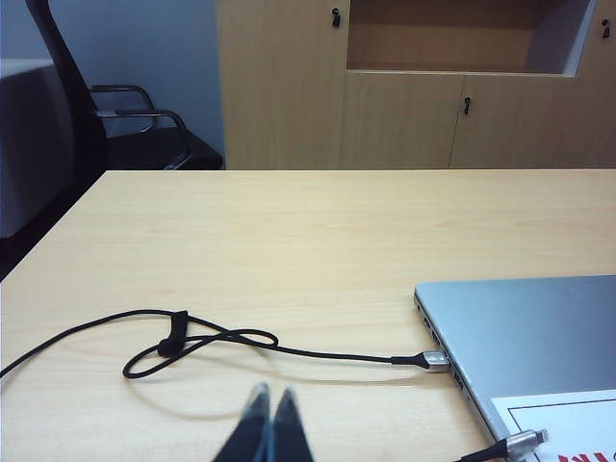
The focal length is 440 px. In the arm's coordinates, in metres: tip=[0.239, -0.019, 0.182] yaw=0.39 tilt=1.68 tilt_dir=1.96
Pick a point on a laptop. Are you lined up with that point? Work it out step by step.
Laptop: at (516, 337)
Spot straight below the gripper: below the picture
Gap right in the picture ≈ 0.160 m
Gap up in the picture ≈ 0.202 m
Picture right, in the arm's axes = (cos(yaw), sin(yaw)) = (cos(0.39), sin(0.39)) = (0.925, 0.380)
Picture up, in the arm's axes = (-sin(yaw), cos(yaw)) = (-0.380, 0.925)
Move = gap right × picture right + gap up × picture up = 0.160 × (0.925, 0.380) + 0.202 × (-0.380, 0.925) = (0.071, 0.248) m
Goal = tip + move = (0.239, -0.019) + (0.071, 0.248) = (0.310, 0.229) m
Length of the move = √(0.071² + 0.248²) = 0.258 m
Lined up (within 0.02 m)? 0.258 ≥ 0.02, so no
